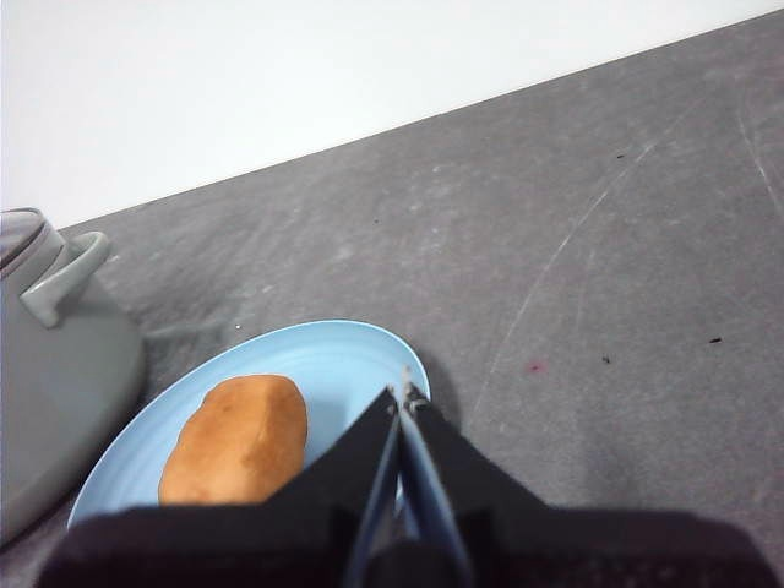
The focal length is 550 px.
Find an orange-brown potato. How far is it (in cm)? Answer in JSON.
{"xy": [235, 441], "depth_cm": 25.2}
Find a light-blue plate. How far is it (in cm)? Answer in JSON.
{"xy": [330, 364], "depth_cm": 35.5}
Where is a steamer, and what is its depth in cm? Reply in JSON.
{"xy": [54, 366], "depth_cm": 31.8}
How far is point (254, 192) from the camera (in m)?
0.73
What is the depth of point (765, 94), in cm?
47.7
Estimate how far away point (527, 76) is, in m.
0.71
